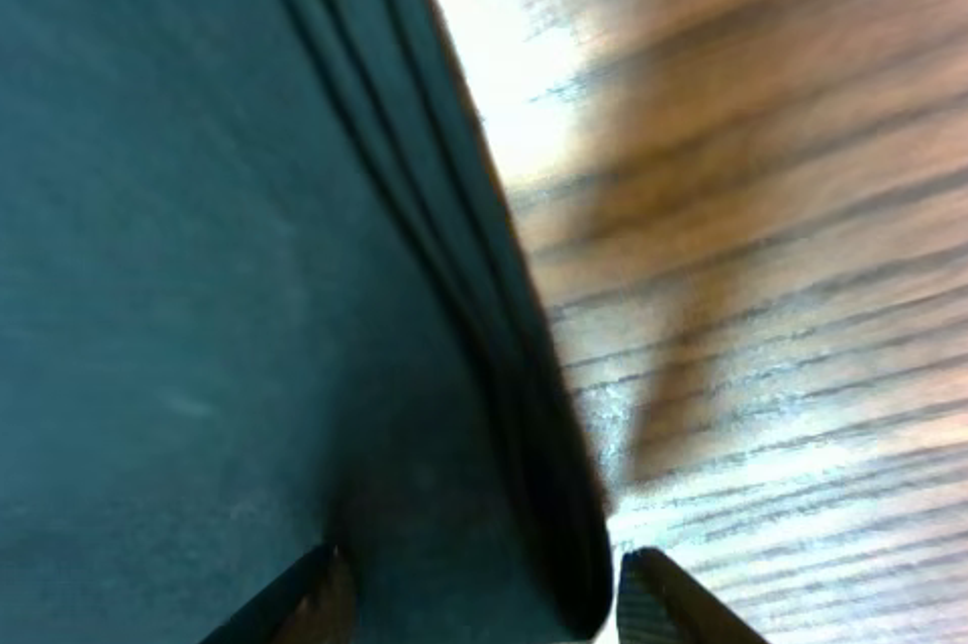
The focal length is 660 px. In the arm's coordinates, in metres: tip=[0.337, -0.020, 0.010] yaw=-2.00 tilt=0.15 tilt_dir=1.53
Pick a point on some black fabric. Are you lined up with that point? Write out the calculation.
Black fabric: at (199, 364)
Where the gripper would land: (496, 503)
Offset right in the image ≈ -0.048 m
Offset up in the image ≈ 0.023 m
Image right, in the arm's axes = (cos(yaw), sin(yaw)) = (cos(-2.00), sin(-2.00)) = (-0.416, -0.909)
Image up, in the arm's axes = (-sin(yaw), cos(yaw)) = (0.909, -0.416)
Move = offset right × image right + offset up × image up = -0.048 × (-0.416, -0.909) + 0.023 × (0.909, -0.416) = (0.041, 0.034) m
Goal = tip + move = (0.337, -0.020) + (0.041, 0.034) = (0.378, 0.014) m
Length of the move = √(0.041² + 0.034²) = 0.053 m
Lined up (within 0.02 m)? 0.053 ≥ 0.02, so no
